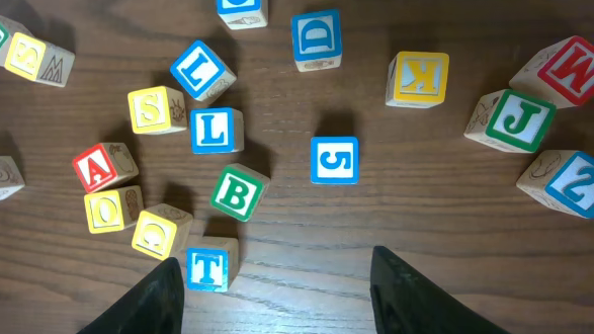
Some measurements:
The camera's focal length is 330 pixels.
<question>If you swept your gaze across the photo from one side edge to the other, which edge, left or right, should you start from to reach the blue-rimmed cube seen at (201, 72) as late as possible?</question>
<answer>right</answer>
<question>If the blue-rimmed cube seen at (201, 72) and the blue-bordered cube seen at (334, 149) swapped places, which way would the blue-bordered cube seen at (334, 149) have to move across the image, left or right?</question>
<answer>left</answer>
